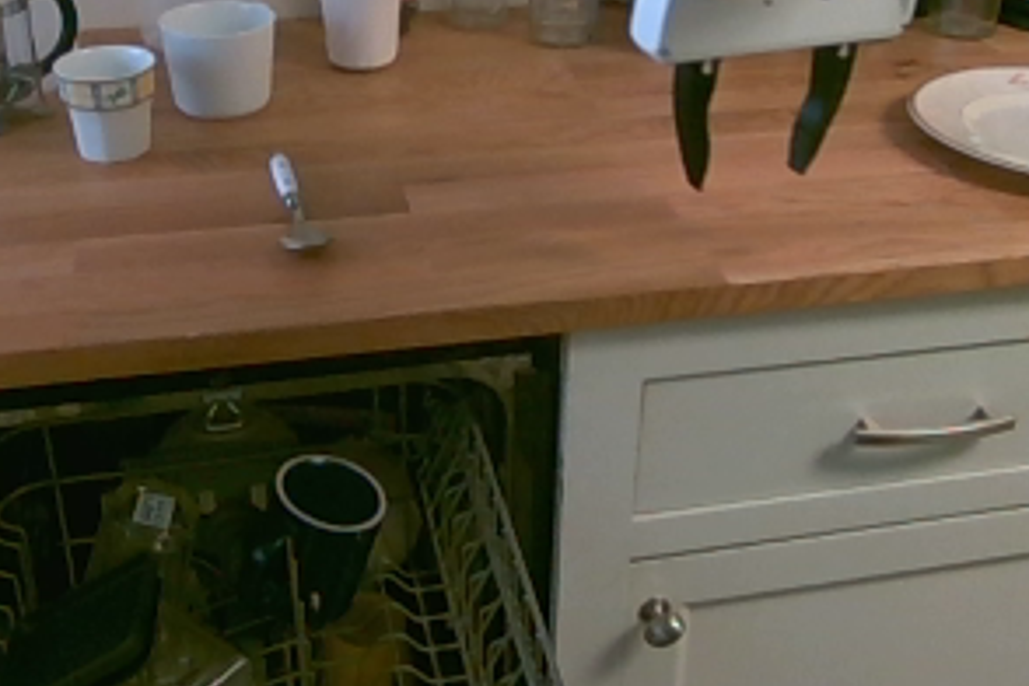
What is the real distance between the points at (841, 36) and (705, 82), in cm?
9.8
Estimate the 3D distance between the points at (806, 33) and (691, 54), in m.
0.08
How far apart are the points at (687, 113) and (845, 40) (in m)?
0.11
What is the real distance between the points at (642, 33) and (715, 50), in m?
0.05
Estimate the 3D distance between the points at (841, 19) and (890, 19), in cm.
3.9
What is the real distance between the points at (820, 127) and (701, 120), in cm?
9.6
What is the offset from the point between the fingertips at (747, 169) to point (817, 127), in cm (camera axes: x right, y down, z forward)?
4.5, -2.8, -0.9
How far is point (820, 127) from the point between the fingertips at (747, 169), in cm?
5.6
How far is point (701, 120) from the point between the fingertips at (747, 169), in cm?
6.9
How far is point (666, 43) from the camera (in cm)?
86.3
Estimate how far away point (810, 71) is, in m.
0.94
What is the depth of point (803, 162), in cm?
96.2
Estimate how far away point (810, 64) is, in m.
0.94
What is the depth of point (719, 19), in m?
0.87
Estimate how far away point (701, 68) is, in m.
0.89
